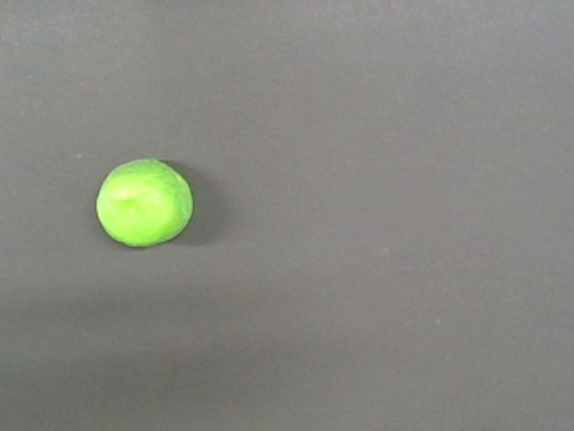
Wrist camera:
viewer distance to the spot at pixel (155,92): 57 cm.
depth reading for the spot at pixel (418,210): 58 cm.
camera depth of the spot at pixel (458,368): 61 cm.
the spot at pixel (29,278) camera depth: 61 cm.
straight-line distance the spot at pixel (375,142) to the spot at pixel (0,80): 34 cm.
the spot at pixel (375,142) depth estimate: 57 cm.
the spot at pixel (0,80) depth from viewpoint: 57 cm.
